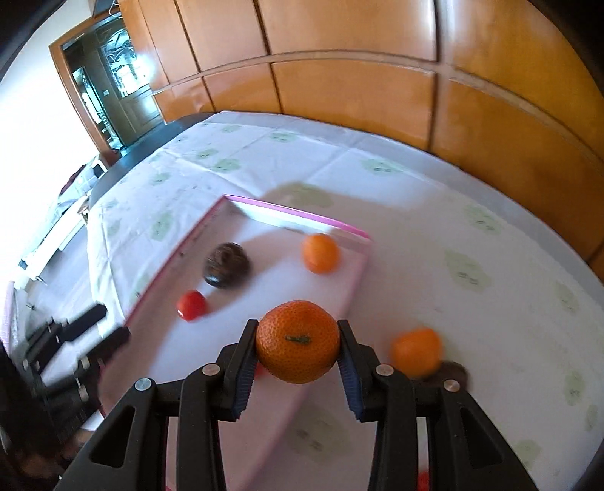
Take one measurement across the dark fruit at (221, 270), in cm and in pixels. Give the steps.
Actual span ~ 4.7 cm
Opposite edges: (209, 283), (243, 250)
Span in pixels = sqrt((243 - 209)**2 + (283 - 250)**2) = 47 px
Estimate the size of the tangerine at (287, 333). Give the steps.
Actual span ~ 3.8 cm
Opposite edges: (264, 315), (330, 368)
Span in pixels = sqrt((330 - 264)**2 + (368 - 315)**2) = 85 px
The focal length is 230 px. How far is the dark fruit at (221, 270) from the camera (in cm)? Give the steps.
Distance from the camera = focal length * actual span / span in pixels = 230 * 4.7 / 47 = 23.0 cm
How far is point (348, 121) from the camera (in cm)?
39.8
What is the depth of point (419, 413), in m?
0.062
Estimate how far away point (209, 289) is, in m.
0.230
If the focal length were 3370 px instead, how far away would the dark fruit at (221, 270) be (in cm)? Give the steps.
Distance from the camera = focal length * actual span / span in pixels = 3370 * 4.7 / 47 = 337.0 cm
